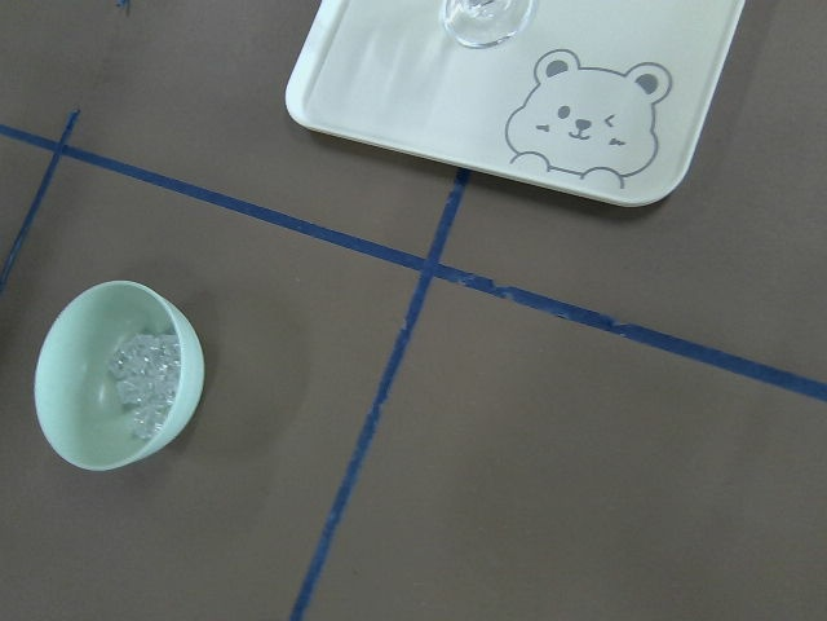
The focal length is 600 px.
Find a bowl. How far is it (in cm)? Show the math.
Pixel: (84, 421)
Endpoints: (50, 442), (180, 312)
Size in the image = sqrt((180 - 50)^2 + (442 - 312)^2) = 184 px
Actual size ≈ 13.9 cm
Depth = focal length * actual size / size in the image = 600 * 13.9 / 184 = 45.3 cm
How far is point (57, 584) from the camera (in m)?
0.475
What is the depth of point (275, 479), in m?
0.431
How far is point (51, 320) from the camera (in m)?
0.534
